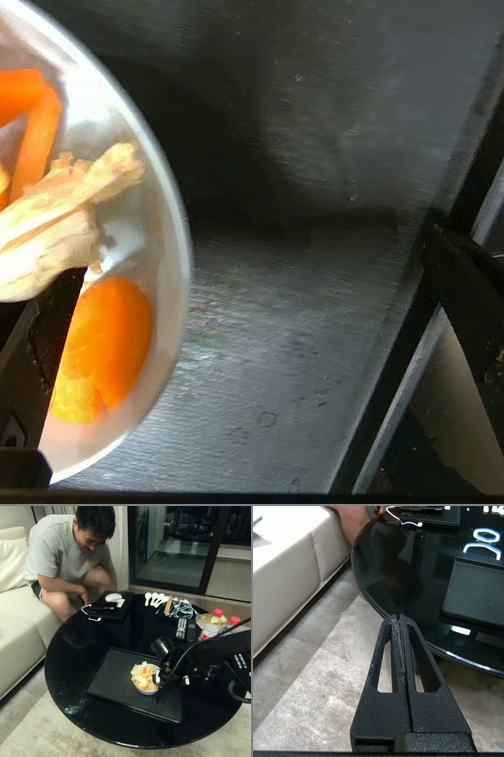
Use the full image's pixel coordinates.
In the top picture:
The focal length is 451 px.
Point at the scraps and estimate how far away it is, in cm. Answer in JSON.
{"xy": [104, 344], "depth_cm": 11.5}
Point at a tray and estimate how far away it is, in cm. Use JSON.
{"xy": [299, 337], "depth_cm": 14.5}
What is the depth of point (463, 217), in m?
0.13
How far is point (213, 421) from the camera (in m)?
0.15
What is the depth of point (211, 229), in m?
0.14
